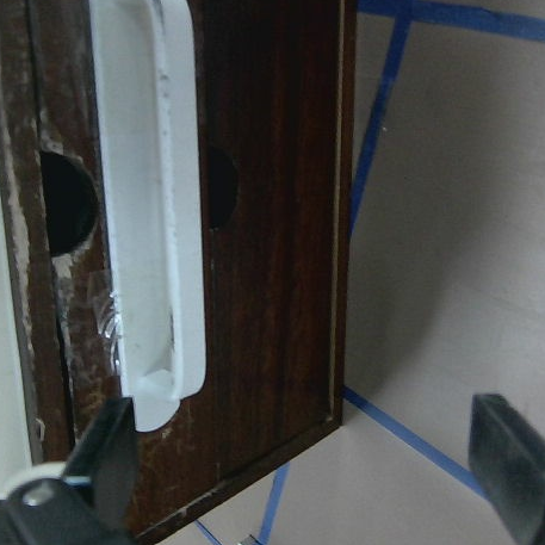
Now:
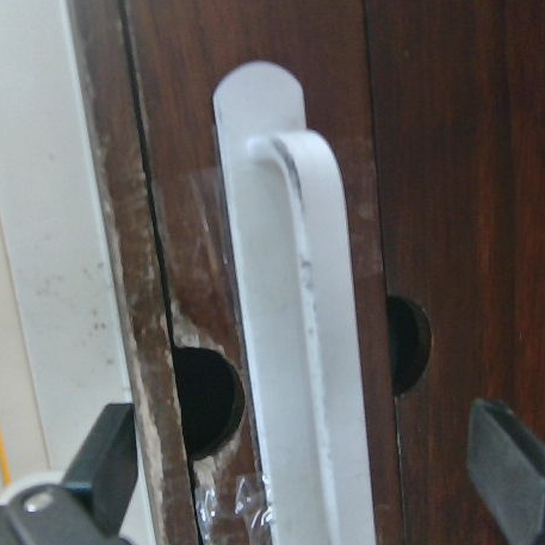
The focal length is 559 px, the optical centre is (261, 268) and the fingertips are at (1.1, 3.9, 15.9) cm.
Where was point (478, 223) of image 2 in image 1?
[274, 103]
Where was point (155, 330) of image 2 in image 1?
[27, 130]
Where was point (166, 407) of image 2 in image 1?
[33, 200]
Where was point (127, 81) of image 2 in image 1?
out of view
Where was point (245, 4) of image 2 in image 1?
out of view
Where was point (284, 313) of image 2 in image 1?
[133, 136]
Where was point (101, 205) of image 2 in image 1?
out of view
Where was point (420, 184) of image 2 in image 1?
[234, 61]
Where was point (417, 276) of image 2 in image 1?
[231, 134]
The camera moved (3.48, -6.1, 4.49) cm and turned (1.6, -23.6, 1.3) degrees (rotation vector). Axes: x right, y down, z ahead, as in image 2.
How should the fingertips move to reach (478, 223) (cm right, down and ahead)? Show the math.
Same point in image 1: (274, 103)
Lens distortion: small
Without the rotation = (274, 103) rotated by (-1.6, 23.6, -1.3) degrees = (515, 101)
Parallax in y = 101 - 223 = -122 px
Pixels from centre = 101 - 268 = -167 px
Depth = (focal length * move down - pixels from centre * move ahead) / parallax = (559 * (-6.1) - (-167) * 4.49) / (-122) = (-3409.9 - (-749.83)) / (-122) = -2660.07 / (-122) = 21.8 cm
Right of the camera = (x - centre x) * depth / focal length = (478 - 261) * 21.8 / 559 = 8.5 cm
Down from the camera = (y - centre y) * depth / focal length = (223 - 268) * 21.8 / 559 = -1.8 cm
From the fingertips = (right, down, depth) - fingertips = (8.5, -1.8, 21.8) - (1.1, 3.9, 15.9) = (7.4, -5.7, 5.9) cm
Would the fingertips close on that exact spot? no
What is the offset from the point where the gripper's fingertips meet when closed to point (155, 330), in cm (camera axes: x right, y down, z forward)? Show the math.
Same point in image 1: (27, 130)
Lens distortion: small
Without the rotation = (27, 130) rotated by (-1.6, 23.6, -1.3) degrees = (268, 159)
Parallax in y = 159 - 330 = -171 px
Pixels from centre = 159 - 268 = -109 px
Depth = (focal length * move down - pixels from centre * move ahead) / parallax = (559 * (-6.1) - (-109) * 4.49) / (-171) = (-3409.9 - (-489.41)) / (-171) = -2920.49 / (-171) = 17.1 cm
Right of the camera = (x - centre x) * depth / focal length = (155 - 261) * 17.1 / 559 = -3.2 cm
Down from the camera = (y - centre y) * depth / focal length = (330 - 268) * 17.1 / 559 = 1.9 cm
From the fingertips = (right, down, depth) - fingertips = (-3.2, 1.9, 17.1) - (1.1, 3.9, 15.9) = (-4.3, -2.0, 1.2) cm
Would the fingertips close on that exact spot? maybe
